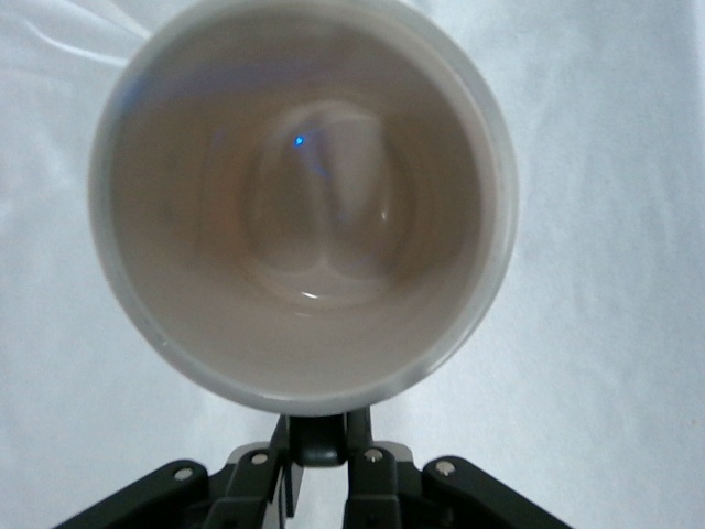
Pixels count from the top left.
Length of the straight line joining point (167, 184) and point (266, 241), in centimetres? 5.6cm
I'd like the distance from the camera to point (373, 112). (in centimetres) 16.4cm
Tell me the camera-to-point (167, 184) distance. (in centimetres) 12.6cm
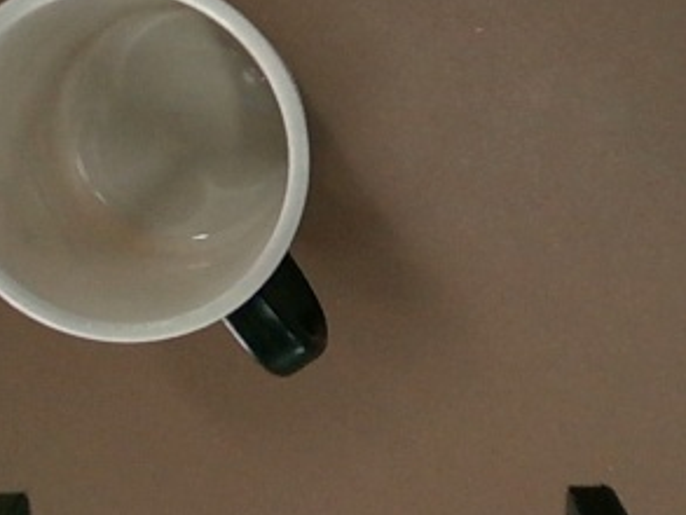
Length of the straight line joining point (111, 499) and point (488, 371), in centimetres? 14.4cm
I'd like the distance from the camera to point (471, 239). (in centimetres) 31.7cm
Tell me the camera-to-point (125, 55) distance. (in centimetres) 30.5cm
